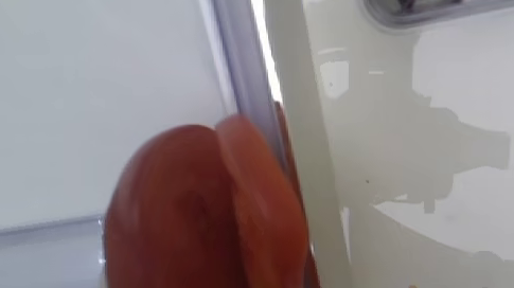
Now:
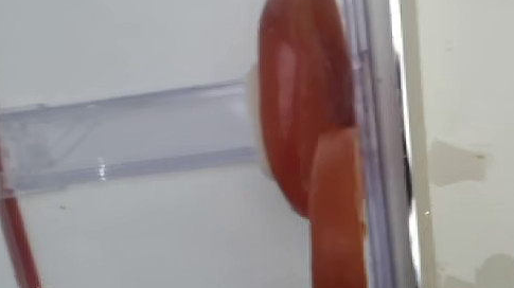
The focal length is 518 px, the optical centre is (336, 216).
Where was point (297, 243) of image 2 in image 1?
out of view
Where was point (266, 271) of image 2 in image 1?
out of view
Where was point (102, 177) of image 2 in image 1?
out of view
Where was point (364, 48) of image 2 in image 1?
hidden
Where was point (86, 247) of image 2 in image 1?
out of view
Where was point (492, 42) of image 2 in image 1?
[418, 170]
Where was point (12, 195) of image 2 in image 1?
out of view
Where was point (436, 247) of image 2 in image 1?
out of view
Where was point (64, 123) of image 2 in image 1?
out of view
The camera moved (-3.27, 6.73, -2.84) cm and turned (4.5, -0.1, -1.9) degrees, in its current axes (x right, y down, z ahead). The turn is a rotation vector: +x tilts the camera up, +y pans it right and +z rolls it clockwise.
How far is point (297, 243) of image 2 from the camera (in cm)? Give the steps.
Match in image 1: out of view, so can't triangulate
Depth ≈ 23.6 cm
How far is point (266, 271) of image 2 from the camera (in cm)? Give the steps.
Match in image 1: out of view, so can't triangulate
Depth ≈ 24.1 cm
